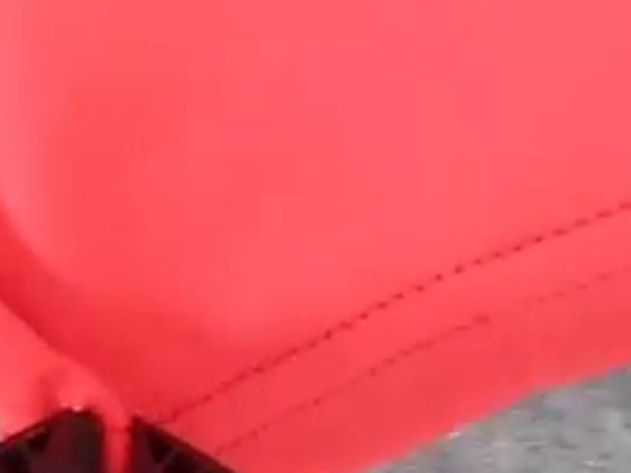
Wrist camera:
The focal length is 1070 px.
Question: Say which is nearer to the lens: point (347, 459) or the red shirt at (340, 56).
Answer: The red shirt at (340, 56)

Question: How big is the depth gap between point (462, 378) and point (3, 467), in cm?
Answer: 3.5 cm

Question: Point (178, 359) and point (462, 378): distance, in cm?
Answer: 4.0 cm

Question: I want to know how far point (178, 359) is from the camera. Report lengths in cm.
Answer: 15.7 cm

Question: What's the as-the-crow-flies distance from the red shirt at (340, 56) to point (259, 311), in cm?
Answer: 3.9 cm

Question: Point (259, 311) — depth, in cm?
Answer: 15.2 cm

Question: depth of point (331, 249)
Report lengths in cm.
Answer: 14.6 cm

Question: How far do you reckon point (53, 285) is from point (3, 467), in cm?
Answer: 4.3 cm

